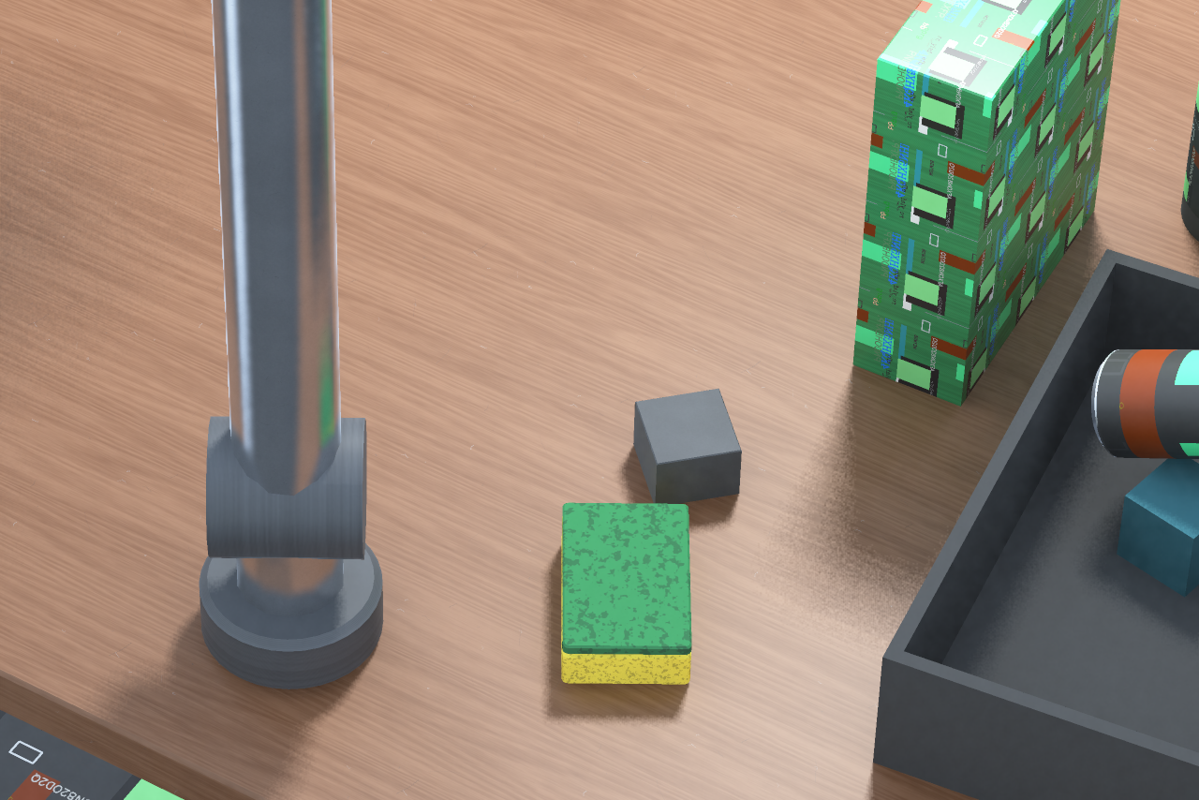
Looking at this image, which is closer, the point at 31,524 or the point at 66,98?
the point at 31,524

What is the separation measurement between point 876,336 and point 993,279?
69mm

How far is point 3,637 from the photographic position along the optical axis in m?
2.401

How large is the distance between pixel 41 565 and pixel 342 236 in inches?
10.70

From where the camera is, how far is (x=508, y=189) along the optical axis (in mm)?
2627

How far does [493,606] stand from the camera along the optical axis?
242.2cm

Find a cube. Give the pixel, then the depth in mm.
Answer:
(1164,525), 2411 mm

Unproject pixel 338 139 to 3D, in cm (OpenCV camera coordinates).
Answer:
(-13.8, -13.8, 265.2)

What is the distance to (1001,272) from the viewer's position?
2.500 meters

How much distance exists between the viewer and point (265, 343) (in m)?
2.242

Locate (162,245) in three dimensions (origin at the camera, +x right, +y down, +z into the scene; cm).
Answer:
(-22.7, -8.0, 259.3)

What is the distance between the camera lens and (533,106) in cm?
267.3

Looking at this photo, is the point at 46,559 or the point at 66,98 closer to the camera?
the point at 46,559

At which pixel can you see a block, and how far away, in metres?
[687, 447], 2.455 metres

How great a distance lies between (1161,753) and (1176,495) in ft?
0.635

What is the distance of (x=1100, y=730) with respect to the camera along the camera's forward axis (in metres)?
2.276

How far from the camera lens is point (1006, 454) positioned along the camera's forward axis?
239.6 cm

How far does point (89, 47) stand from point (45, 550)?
0.369 m
